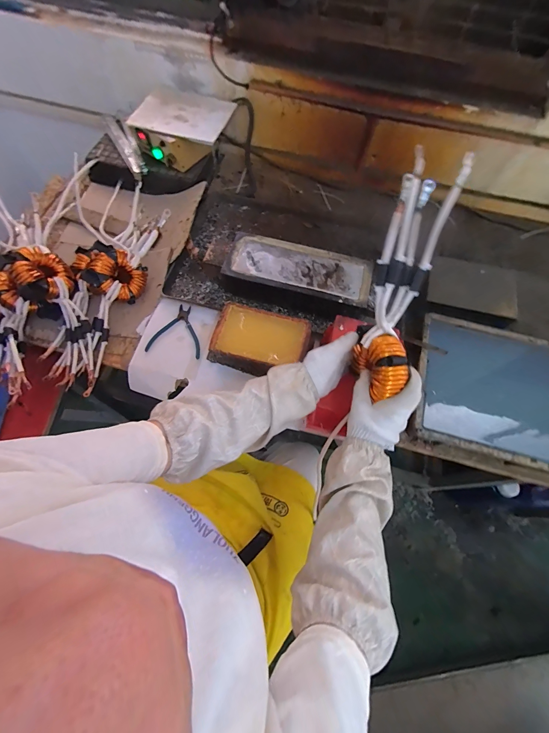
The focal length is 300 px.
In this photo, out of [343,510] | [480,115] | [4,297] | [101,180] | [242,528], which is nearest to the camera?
[343,510]

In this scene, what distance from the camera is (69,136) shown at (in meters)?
1.06

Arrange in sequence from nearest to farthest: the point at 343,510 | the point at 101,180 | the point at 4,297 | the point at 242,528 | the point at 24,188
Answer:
1. the point at 343,510
2. the point at 242,528
3. the point at 4,297
4. the point at 101,180
5. the point at 24,188

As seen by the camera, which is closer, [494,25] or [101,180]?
[494,25]

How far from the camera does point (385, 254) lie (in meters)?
0.41

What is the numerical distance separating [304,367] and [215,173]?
833 millimetres

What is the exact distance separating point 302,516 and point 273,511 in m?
0.06

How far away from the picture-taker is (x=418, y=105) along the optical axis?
80.9 cm

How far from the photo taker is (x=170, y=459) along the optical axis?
0.38 m

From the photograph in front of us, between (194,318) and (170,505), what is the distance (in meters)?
0.51

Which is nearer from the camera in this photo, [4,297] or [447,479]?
[4,297]

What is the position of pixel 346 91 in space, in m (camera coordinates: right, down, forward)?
(0.198, -0.750, 0.829)

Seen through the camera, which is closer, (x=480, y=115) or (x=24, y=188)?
(x=480, y=115)

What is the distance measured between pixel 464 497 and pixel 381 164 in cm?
135.2

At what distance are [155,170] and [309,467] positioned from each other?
946mm

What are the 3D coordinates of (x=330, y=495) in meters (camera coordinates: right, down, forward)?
(0.079, 0.183, 0.430)

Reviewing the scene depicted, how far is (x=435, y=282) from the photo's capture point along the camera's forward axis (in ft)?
2.37

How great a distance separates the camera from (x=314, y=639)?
288 millimetres

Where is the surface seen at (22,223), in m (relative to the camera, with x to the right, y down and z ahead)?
(-0.620, -0.351, 0.744)

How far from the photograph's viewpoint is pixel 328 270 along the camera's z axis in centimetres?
71.0

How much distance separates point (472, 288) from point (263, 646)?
0.78 metres

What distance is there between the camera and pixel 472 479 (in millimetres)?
1050

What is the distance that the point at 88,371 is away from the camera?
0.68 meters
